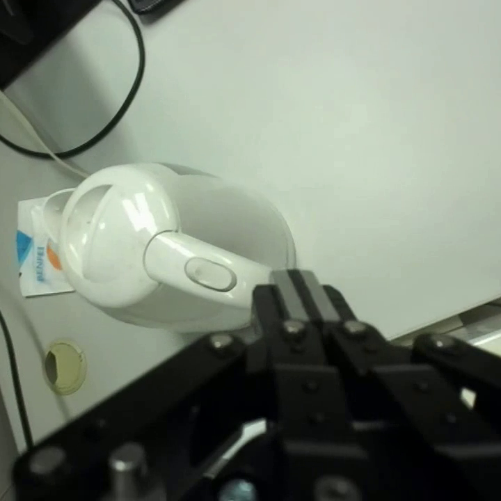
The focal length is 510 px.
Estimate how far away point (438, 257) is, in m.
0.516
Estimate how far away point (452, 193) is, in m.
0.515
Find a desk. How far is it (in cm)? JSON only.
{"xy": [451, 175], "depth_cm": 51.6}
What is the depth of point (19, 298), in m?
0.746
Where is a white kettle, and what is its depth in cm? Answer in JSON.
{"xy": [131, 237], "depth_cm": 37.9}
